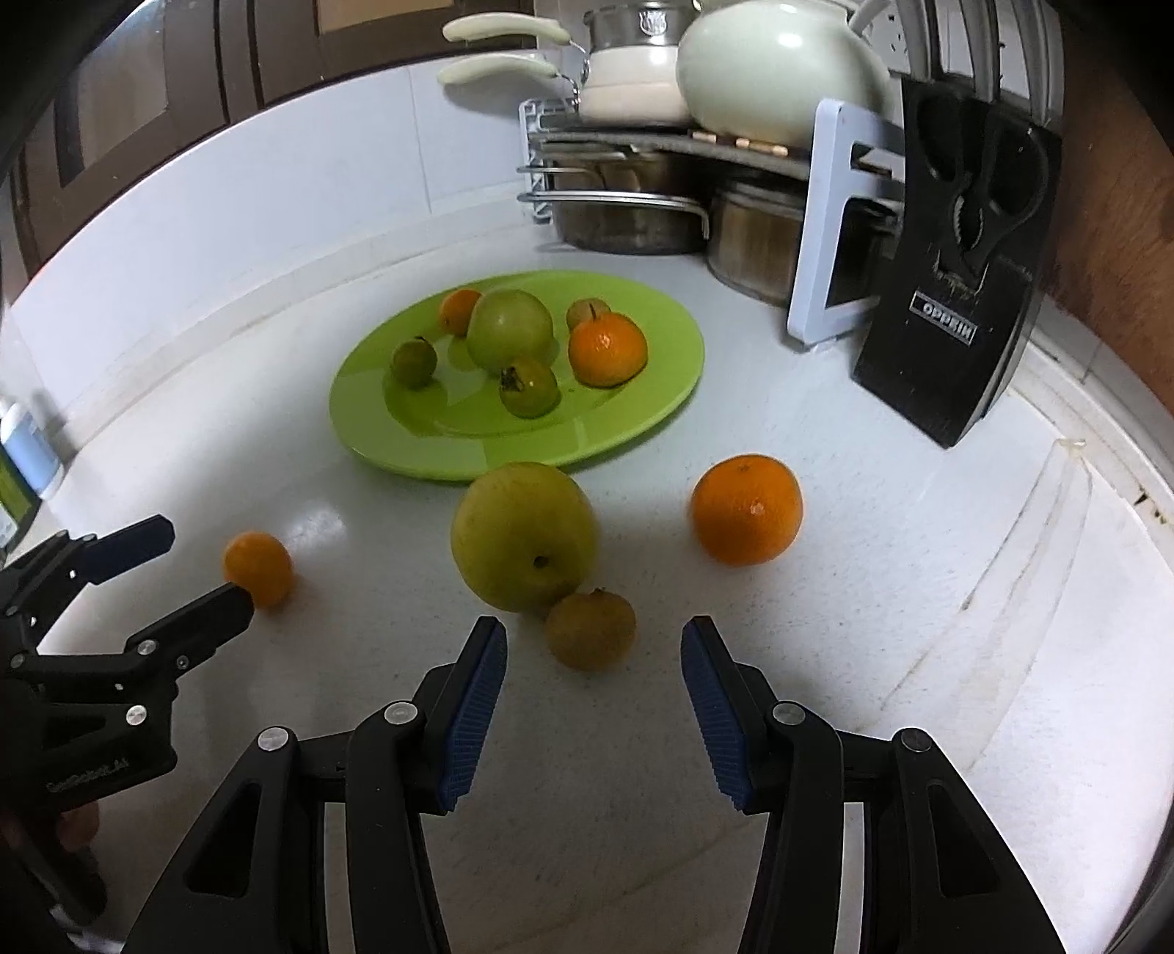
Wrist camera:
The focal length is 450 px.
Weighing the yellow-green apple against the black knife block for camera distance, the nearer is the yellow-green apple.
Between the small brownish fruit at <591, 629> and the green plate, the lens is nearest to the small brownish fruit.
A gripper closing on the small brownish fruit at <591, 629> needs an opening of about 2.8 cm.
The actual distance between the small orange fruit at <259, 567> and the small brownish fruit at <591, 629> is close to 13.5 cm.
